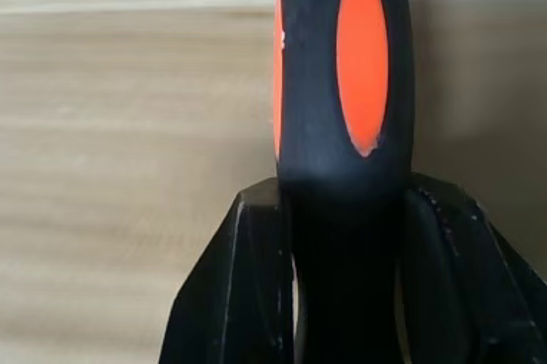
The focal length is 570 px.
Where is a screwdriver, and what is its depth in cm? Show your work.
Position in the image: (338, 159)
Endpoints: (277, 159), (410, 159)
Span in pixels = 410 − 277 = 133 px
Physical span ≈ 2.1 cm
Distance from the camera = focal length × physical span ÷ span in pixels = 570 × 2.1 ÷ 133 = 9.0 cm
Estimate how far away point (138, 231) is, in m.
0.13
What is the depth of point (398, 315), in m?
0.09
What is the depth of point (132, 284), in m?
0.12
